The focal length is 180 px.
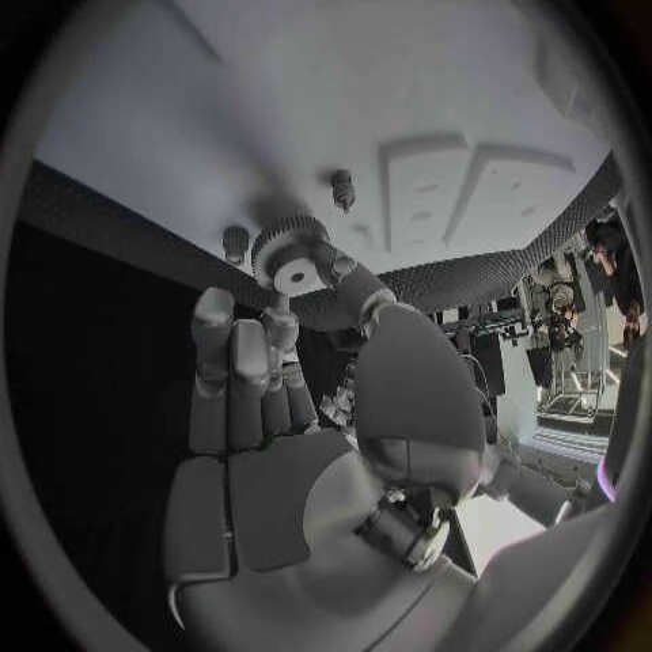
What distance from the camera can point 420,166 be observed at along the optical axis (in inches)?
3.36

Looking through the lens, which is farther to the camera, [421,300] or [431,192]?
[421,300]

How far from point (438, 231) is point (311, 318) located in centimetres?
37.9

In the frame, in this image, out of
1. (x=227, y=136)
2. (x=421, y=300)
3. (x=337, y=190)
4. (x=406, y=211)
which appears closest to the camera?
(x=227, y=136)

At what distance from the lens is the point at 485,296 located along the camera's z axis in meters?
0.409

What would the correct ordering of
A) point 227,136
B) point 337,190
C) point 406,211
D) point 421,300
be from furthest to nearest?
point 421,300 → point 406,211 → point 337,190 → point 227,136

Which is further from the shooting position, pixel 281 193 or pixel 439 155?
pixel 281 193

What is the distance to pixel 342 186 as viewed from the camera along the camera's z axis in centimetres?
9.7

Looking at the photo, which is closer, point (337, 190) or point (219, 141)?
point (219, 141)

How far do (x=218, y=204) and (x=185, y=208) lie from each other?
26 millimetres

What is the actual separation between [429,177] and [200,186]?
14.8 centimetres

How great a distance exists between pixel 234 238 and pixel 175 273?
0.126m

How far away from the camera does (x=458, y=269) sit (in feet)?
0.808

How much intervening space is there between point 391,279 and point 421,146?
0.703 ft

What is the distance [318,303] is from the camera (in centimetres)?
37.6

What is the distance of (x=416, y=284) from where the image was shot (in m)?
0.308

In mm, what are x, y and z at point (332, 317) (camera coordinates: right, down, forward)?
(33, -19, 507)

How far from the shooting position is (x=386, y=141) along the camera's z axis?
0.254 ft

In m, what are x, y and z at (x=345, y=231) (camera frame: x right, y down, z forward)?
(0.023, -0.068, 0.157)

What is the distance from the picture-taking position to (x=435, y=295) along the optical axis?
14.94 inches

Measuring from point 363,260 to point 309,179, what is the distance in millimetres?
121

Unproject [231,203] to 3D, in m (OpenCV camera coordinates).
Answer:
(-0.062, -0.069, 0.110)

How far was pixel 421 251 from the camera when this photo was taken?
0.634 feet
